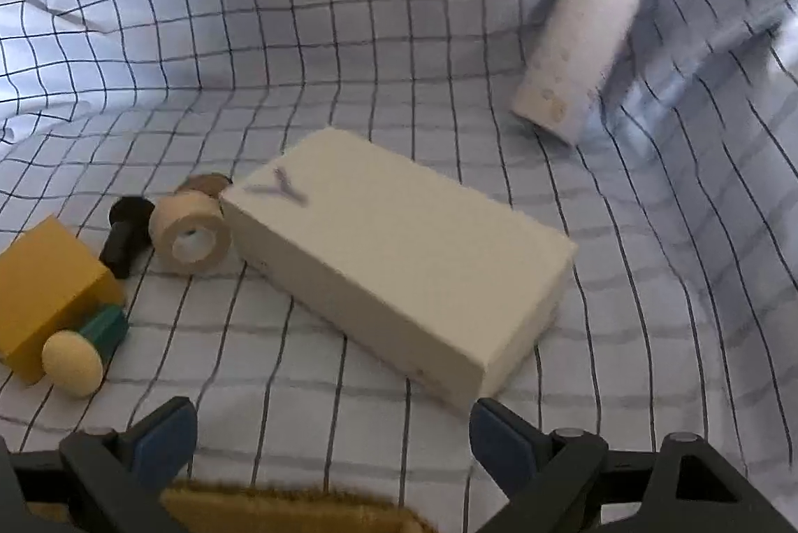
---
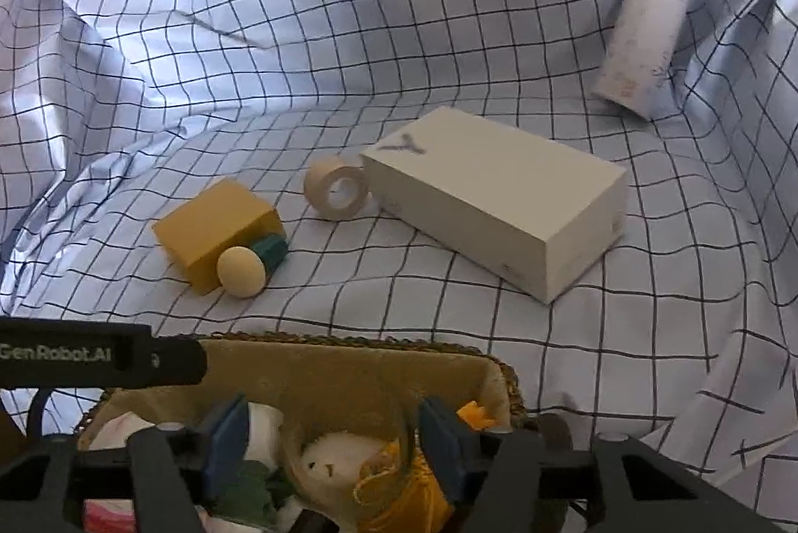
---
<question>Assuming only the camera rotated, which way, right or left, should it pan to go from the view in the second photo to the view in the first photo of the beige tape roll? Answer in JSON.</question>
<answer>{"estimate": "right"}</answer>
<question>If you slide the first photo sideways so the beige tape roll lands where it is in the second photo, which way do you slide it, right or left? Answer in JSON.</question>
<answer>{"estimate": "right"}</answer>
